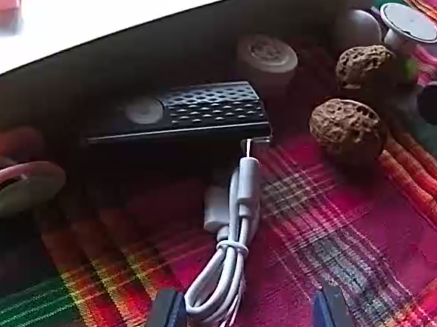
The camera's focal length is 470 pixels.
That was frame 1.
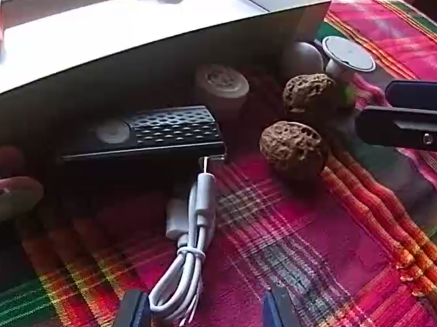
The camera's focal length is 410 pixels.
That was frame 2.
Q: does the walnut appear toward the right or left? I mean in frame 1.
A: right
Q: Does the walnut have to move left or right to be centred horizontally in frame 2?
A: left
